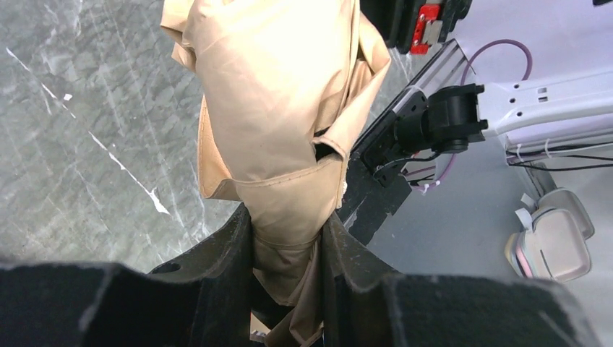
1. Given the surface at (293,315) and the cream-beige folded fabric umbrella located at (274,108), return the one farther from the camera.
The surface at (293,315).
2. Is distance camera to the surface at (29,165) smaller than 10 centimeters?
No.
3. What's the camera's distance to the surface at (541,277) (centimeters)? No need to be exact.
65 centimeters.
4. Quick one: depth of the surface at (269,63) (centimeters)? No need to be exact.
9 centimeters.
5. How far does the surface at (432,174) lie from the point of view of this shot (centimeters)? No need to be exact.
57 centimeters.
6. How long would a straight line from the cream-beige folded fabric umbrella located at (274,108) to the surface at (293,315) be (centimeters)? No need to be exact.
9 centimeters.
